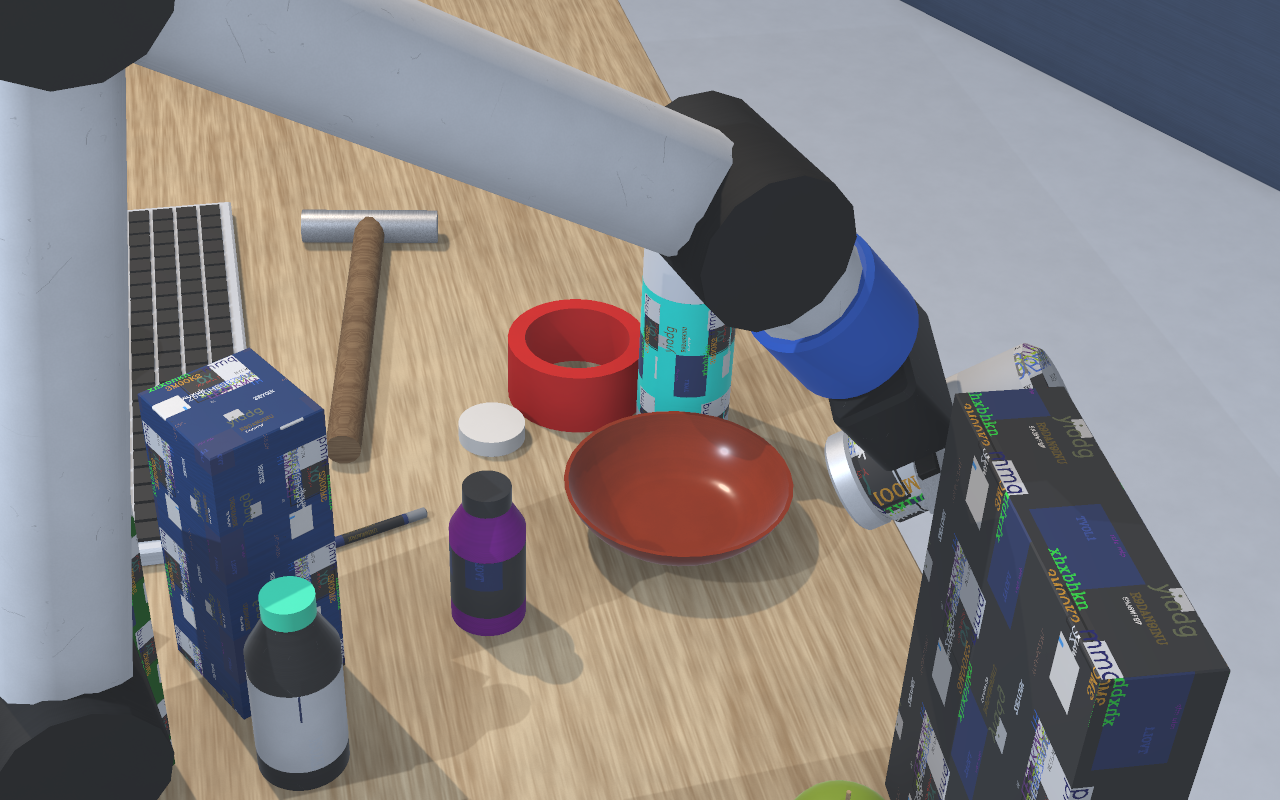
| nearer to lens (the spot at pixel [110, 94] / the cap seen at [491, 429]) | The spot at pixel [110, 94]. |
| distance camera to the bottle seen at [487, 557] | 108 centimetres. |
| depth offset the hammer seen at [360, 305] relative to the box seen at [1047, 625] | 60 centimetres. |
| closest to lens, the spot at pixel [338, 212] or the spot at pixel [579, 408] | The spot at pixel [579, 408]. |
| larger camera distance the spot at pixel [675, 155] or the spot at pixel [147, 346] | The spot at pixel [147, 346]. |
